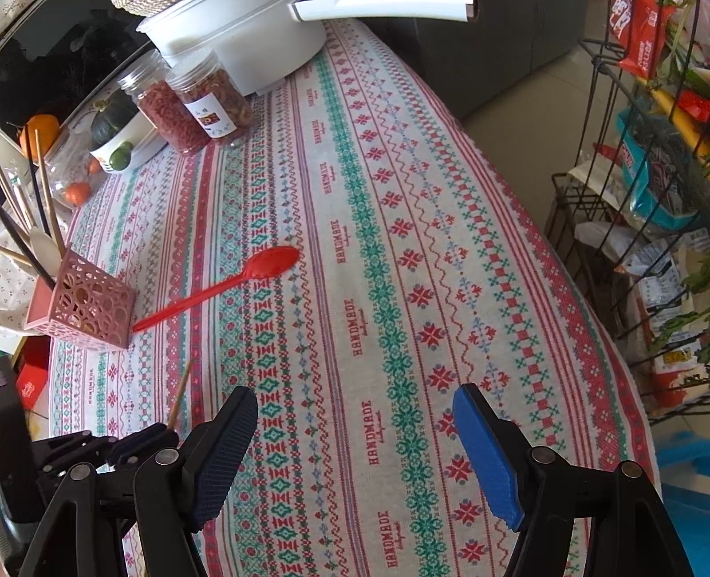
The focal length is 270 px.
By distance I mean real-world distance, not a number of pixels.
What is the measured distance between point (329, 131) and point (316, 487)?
1.050 ft

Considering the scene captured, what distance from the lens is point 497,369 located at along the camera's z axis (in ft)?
0.602

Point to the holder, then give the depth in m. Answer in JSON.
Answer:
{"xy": [90, 305], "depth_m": 0.235}

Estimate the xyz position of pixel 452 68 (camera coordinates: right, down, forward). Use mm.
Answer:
(183, -436, 487)

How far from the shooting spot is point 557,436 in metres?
0.155

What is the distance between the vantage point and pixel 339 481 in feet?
0.601

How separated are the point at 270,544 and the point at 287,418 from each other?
9.8 cm

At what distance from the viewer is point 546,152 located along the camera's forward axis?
23.08 inches

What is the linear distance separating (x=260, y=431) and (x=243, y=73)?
1.306ft

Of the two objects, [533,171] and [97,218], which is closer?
[97,218]

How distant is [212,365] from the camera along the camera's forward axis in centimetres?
24.1

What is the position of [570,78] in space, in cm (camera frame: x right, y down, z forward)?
(66.3, -67.8, 67.1)

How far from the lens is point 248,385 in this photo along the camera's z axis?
0.745 ft

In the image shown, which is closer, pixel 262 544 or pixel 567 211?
pixel 262 544

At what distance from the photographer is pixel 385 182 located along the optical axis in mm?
264

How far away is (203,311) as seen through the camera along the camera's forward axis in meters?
0.264

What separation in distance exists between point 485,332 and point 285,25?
0.405m

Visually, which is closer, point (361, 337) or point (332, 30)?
point (361, 337)
